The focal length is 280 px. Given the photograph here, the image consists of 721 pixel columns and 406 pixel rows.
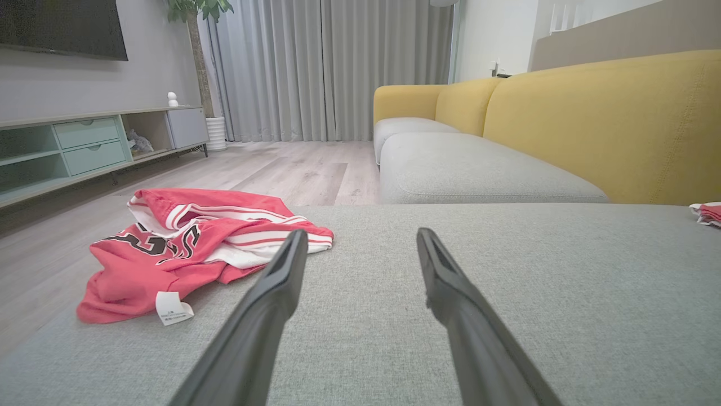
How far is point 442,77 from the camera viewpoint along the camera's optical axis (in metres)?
3.489

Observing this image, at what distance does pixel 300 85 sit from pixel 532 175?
3469mm

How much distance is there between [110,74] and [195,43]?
1.032 m

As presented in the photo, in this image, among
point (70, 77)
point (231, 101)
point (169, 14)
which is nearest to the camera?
point (70, 77)

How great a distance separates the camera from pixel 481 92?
5.531 ft

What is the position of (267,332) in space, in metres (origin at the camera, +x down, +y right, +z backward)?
(0.030, -0.024, -0.070)

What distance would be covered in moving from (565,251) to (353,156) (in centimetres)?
258.2

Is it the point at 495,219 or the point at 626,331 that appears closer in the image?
the point at 626,331

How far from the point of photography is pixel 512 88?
4.356ft

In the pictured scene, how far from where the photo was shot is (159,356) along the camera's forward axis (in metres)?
0.207

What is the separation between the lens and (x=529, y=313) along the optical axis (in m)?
0.232

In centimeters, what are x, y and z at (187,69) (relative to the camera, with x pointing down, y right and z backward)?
(-159.5, -189.1, -292.2)

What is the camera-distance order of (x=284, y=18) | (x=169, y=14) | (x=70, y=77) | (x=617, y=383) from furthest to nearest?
(x=284, y=18), (x=169, y=14), (x=70, y=77), (x=617, y=383)

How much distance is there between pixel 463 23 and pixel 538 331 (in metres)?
3.564

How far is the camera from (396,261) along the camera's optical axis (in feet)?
1.003

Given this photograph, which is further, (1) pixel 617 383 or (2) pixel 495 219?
(2) pixel 495 219

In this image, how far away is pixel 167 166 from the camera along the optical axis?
2445 millimetres

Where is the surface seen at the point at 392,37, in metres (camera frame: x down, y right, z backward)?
(-2.179, 0.386, -3.325)

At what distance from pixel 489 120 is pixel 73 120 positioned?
2353 mm

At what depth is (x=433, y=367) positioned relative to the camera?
7.64 inches

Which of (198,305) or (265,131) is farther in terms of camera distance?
(265,131)

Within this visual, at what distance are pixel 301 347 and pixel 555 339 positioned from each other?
0.198m

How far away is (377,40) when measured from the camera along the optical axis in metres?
3.337
